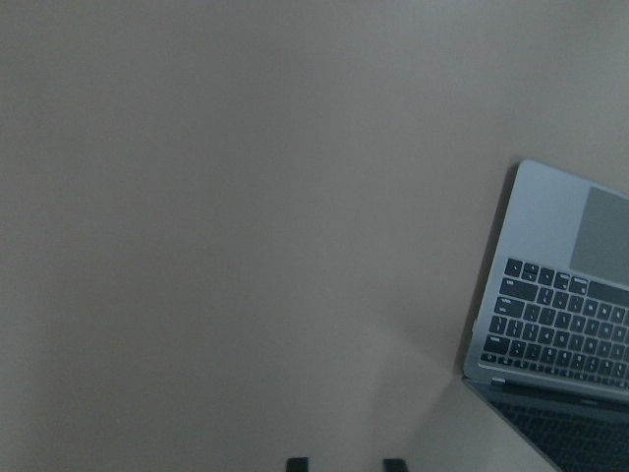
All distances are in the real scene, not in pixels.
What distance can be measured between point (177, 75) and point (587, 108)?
38.3 centimetres

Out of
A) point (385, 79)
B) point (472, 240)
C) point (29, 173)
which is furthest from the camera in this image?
point (472, 240)

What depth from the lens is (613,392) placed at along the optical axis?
0.474 meters

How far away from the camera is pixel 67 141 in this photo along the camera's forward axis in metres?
0.324

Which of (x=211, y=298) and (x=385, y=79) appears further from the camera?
(x=385, y=79)

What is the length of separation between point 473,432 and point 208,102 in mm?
383

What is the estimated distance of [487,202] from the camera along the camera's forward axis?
422 millimetres

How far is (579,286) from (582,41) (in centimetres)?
23.7

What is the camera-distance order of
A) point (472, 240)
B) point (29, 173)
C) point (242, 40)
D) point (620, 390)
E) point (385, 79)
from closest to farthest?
point (29, 173) → point (242, 40) → point (385, 79) → point (472, 240) → point (620, 390)

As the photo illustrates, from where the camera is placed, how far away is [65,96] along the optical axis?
1.055ft

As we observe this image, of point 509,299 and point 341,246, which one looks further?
point 509,299

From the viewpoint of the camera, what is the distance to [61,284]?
0.330 meters

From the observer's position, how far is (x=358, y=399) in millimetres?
402

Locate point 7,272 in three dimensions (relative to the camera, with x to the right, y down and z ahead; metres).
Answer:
(-0.216, 0.024, 0.320)

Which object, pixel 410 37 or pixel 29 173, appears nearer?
pixel 29 173

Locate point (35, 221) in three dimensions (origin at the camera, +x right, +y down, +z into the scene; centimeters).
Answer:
(-19.7, -1.2, 32.2)

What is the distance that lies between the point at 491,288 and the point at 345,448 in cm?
19.6

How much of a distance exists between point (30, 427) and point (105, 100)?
244 mm

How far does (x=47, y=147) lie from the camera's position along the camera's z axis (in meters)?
0.321

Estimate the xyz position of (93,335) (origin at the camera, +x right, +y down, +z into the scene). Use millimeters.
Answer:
(-164, 72, 339)

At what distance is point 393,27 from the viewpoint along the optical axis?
1.262 feet

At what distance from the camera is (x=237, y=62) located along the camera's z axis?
0.352 metres

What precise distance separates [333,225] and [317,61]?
13.4 centimetres
